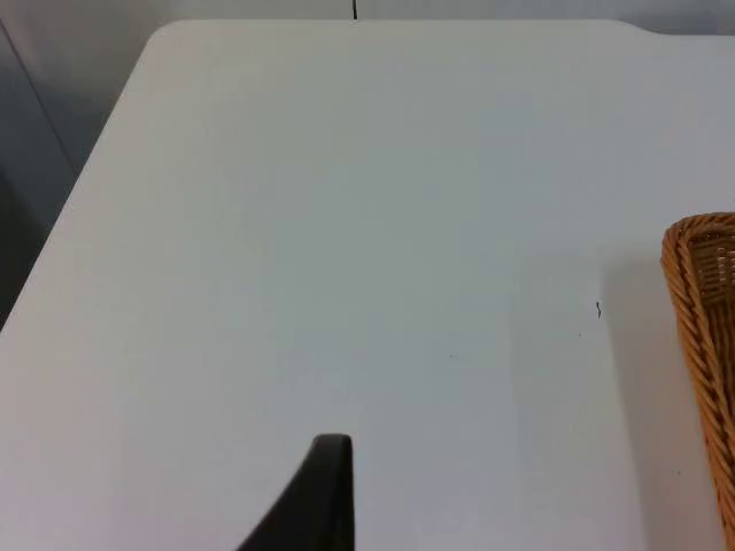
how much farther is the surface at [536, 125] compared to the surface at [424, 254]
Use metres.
Approx. 0.093 m
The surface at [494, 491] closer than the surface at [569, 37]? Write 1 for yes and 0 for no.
1
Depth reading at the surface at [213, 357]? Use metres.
Approx. 0.477 m
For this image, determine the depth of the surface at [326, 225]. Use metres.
Approx. 0.555 m
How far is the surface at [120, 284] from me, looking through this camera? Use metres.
Approx. 0.524 m
